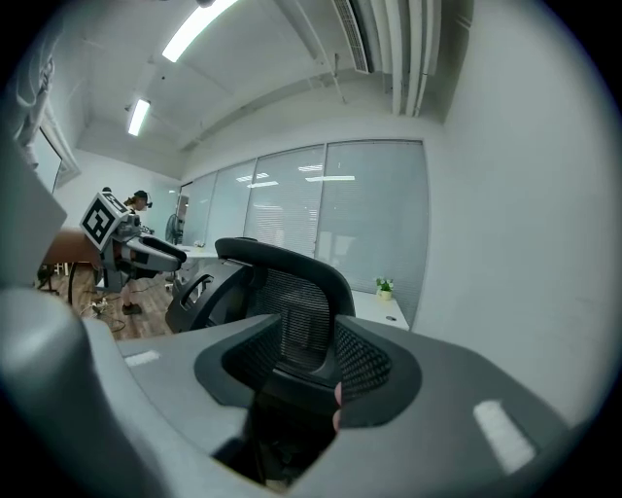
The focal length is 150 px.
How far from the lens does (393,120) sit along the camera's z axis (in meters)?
1.18

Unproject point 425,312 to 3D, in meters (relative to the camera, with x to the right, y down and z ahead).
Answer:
(1.005, 0.582, 1.026)

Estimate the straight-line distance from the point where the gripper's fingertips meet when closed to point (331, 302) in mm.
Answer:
104

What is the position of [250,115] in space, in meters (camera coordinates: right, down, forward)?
(-1.093, -2.401, 2.069)

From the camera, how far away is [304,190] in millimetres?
1581

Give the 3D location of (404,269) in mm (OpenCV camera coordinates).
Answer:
(834, 211, 1156)

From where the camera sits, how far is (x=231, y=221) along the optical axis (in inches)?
80.32

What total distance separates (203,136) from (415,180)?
14.062 ft

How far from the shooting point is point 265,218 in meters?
1.78

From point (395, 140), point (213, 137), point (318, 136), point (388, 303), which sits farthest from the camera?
point (213, 137)

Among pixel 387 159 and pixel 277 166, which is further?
pixel 277 166

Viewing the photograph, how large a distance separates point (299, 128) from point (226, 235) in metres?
1.84

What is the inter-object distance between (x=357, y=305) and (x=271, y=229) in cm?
128.1

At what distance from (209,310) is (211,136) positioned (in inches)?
165.46

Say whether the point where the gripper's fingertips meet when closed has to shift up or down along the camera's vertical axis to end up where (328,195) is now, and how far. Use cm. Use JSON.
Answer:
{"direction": "up", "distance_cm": 56.8}

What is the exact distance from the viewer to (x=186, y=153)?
9.982 ft

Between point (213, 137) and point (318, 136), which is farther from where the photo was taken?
point (213, 137)

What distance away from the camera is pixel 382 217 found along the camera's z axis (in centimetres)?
125.3

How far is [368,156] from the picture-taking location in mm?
1311

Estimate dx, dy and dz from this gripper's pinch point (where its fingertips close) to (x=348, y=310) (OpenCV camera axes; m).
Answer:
(0.063, 0.041, 0.093)

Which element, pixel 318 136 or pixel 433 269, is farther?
pixel 318 136

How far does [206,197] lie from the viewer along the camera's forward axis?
240.5cm

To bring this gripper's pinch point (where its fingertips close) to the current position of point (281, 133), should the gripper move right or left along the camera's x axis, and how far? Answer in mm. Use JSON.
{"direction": "left", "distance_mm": 388}

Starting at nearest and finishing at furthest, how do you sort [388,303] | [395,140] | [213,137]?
[388,303]
[395,140]
[213,137]

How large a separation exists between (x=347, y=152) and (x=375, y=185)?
1.624 feet

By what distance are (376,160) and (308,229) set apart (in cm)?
99.0

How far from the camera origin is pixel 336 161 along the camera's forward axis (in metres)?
1.44
